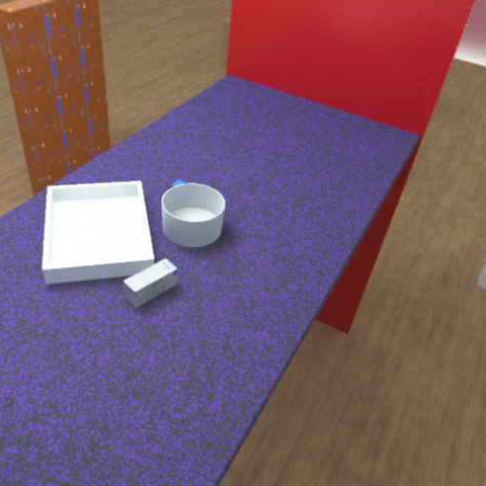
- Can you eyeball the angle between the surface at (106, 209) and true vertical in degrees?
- 90 deg
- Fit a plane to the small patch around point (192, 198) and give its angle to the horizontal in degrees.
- 88 deg
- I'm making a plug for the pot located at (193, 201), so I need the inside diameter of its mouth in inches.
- 4.8 inches
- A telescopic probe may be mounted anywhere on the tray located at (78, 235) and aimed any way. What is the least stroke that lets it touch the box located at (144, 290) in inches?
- 0.6 inches
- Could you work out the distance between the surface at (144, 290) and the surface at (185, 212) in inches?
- 10.4 inches
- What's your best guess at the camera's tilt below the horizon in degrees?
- 41 deg
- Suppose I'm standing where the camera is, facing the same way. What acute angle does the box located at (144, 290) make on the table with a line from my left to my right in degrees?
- 45 deg
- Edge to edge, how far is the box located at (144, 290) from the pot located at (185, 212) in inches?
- 3.3 inches
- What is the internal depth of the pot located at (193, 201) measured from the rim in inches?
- 2.4 inches
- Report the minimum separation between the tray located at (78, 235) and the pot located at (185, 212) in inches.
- 1.2 inches
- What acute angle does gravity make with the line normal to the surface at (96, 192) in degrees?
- 90 deg
